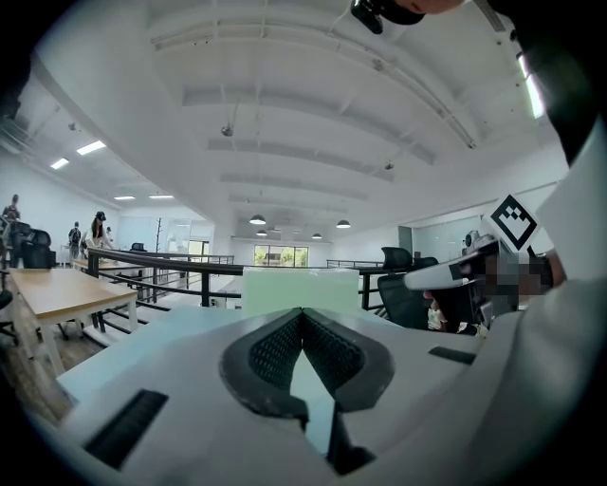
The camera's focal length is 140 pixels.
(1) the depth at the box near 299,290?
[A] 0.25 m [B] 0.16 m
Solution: [A] 0.25 m
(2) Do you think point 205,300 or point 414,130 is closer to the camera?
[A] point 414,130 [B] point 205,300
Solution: [B] point 205,300
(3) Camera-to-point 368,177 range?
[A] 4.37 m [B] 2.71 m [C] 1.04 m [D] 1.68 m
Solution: [A] 4.37 m
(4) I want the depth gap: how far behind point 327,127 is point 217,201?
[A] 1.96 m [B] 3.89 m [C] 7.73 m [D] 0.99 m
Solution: [A] 1.96 m
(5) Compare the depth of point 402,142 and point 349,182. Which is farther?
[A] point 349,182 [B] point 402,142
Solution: [A] point 349,182
